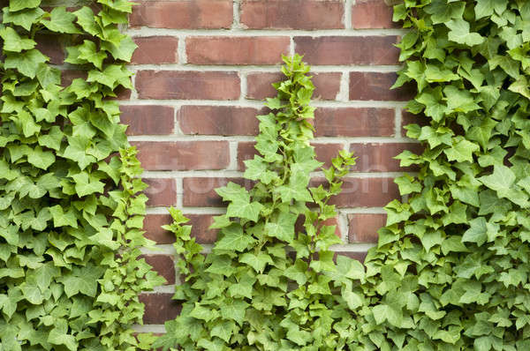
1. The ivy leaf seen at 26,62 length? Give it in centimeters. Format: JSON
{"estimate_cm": 8}
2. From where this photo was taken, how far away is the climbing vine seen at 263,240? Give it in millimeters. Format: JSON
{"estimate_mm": 1389}
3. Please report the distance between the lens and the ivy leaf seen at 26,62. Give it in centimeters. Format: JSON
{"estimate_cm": 137}
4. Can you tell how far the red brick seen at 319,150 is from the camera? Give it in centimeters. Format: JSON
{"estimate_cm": 141}
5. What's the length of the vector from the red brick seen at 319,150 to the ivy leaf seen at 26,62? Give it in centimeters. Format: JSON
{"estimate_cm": 56}
